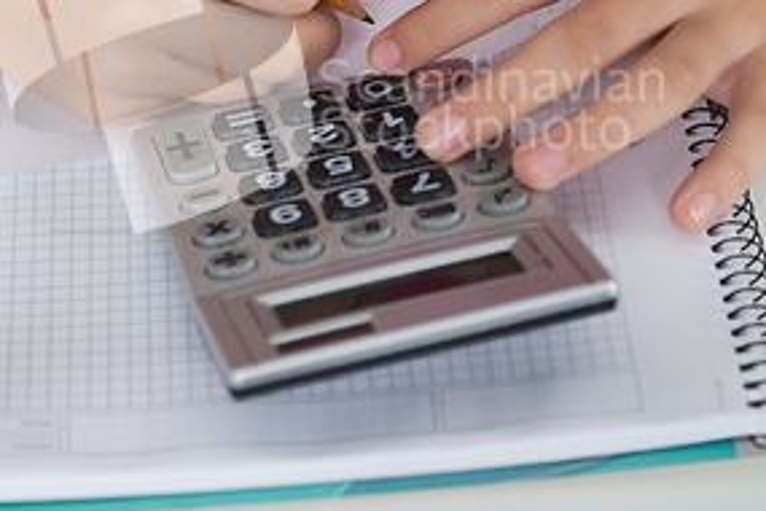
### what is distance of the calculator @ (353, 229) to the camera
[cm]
74 centimetres

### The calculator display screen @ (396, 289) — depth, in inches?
28 inches

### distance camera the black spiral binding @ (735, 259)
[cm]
76 centimetres

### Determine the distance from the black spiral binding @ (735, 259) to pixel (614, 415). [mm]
66 millimetres

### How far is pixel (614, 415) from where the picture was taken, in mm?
713 millimetres

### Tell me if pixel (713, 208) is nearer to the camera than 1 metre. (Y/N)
Y

